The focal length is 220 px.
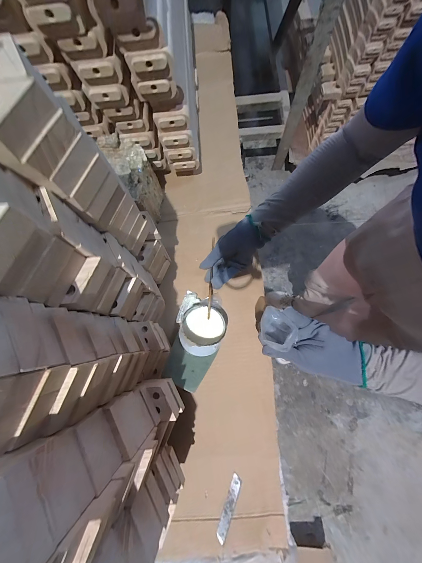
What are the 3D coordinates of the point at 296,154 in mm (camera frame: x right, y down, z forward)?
(492, -731, 1242)

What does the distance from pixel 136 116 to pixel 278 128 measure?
3.204ft

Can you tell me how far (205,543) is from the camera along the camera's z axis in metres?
0.36

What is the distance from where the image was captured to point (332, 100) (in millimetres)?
928

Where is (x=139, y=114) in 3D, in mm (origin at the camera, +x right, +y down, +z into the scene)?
(-125, -290, 375)

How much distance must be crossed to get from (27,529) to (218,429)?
366mm

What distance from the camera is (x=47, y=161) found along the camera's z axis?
6.29 inches

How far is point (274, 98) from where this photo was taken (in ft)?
3.79

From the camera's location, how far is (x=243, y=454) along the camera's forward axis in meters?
0.40

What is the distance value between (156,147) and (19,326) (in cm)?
43.5

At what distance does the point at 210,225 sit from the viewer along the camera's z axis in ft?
1.63

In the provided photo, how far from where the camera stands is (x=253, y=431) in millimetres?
407

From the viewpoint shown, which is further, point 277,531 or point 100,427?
point 277,531

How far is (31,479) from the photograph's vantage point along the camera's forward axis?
11.8 centimetres

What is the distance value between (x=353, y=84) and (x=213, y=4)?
0.59m

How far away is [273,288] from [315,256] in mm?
303

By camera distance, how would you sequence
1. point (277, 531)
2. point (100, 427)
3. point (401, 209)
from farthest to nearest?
point (401, 209) → point (277, 531) → point (100, 427)

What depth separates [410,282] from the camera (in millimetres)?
377

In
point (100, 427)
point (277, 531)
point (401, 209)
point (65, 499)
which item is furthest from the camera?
point (401, 209)

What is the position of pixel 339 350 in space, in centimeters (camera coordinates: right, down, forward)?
(18.2, 9.8, 30.8)

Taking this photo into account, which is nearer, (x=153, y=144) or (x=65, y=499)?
(x=65, y=499)

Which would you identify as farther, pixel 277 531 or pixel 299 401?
pixel 299 401

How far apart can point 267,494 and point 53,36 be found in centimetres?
73.8
